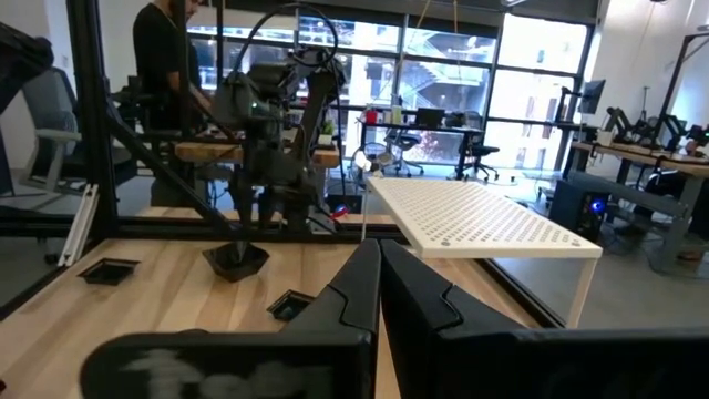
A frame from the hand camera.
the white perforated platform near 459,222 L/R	right
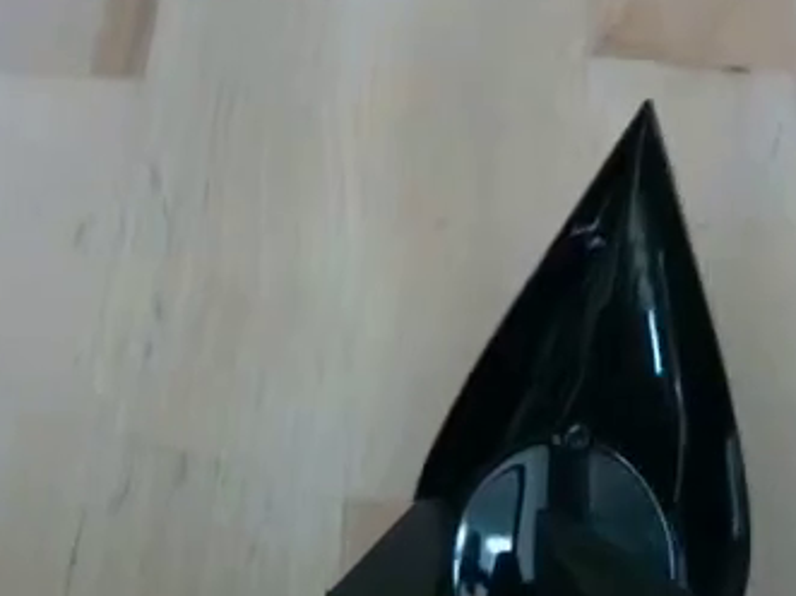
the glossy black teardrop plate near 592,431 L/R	right
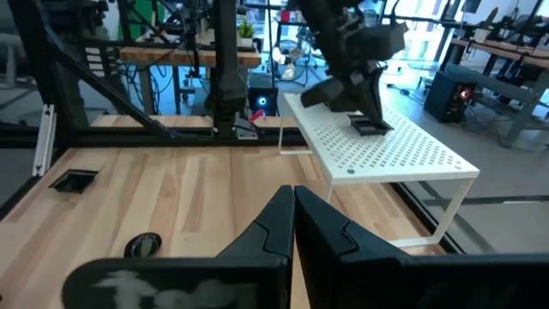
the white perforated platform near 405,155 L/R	right
